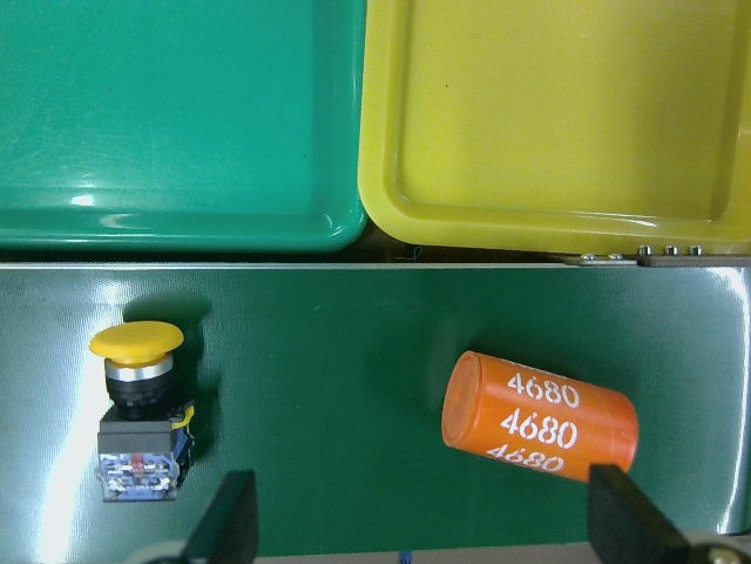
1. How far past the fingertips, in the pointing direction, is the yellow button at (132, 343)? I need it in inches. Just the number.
3.2
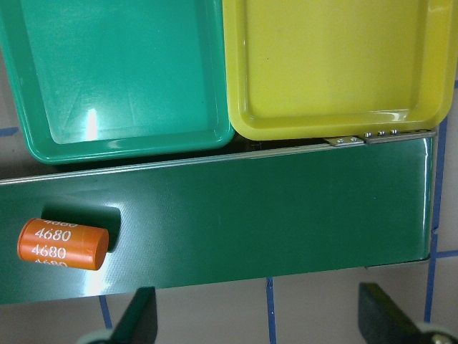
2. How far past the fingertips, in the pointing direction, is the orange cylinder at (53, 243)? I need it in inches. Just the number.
7.5
